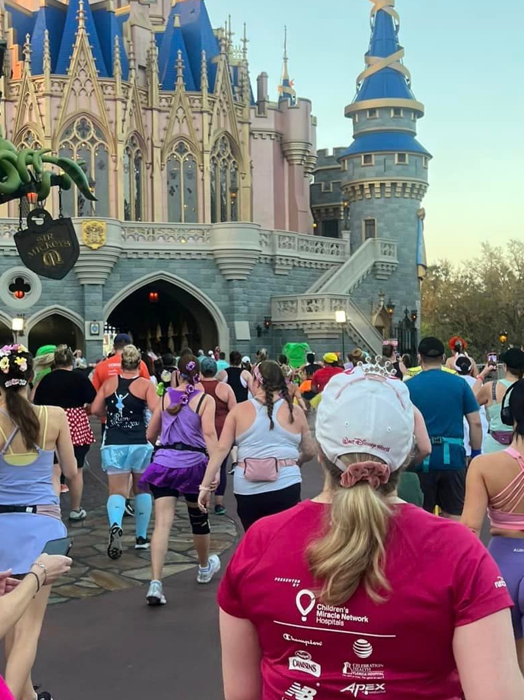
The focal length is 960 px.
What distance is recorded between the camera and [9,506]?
15.4 ft

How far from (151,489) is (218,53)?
42.0 meters

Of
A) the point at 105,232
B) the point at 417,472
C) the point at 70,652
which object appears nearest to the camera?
the point at 70,652

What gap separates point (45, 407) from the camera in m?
4.86

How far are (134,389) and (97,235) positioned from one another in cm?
2776

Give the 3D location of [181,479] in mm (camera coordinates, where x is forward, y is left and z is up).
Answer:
(7243, 609, -983)

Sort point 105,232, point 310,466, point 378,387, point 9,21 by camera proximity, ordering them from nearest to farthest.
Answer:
point 378,387 → point 310,466 → point 105,232 → point 9,21

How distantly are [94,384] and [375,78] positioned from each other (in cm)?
4095

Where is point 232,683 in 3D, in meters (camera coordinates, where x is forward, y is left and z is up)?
(1.98, 0.06, -0.70)

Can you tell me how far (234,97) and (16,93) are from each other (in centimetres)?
1044

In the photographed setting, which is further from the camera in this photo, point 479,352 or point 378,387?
point 479,352

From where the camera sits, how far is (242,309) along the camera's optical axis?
125ft

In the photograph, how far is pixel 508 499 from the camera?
372 cm

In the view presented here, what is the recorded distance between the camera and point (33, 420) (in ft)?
15.4

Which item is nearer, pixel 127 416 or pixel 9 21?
pixel 127 416

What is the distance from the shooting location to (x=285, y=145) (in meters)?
52.5

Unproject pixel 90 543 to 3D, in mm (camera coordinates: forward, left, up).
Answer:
(9120, 1631, -1850)

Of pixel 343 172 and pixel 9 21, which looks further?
pixel 343 172

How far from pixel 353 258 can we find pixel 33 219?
29.2 meters

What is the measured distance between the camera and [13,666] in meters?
4.43

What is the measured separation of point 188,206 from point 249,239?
647cm

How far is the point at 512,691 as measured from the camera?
170 centimetres

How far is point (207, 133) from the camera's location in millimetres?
43768
